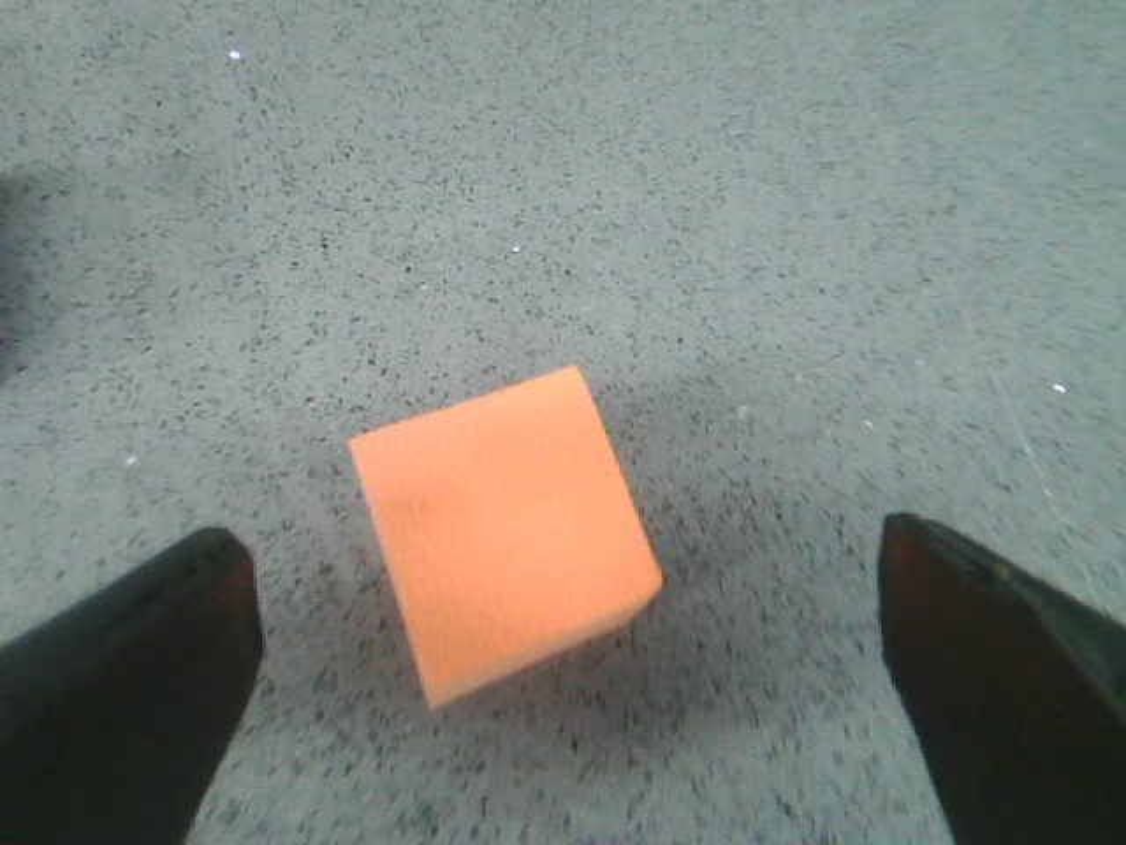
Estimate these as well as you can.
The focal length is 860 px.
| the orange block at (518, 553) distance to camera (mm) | 196 |
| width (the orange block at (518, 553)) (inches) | 2.3 |
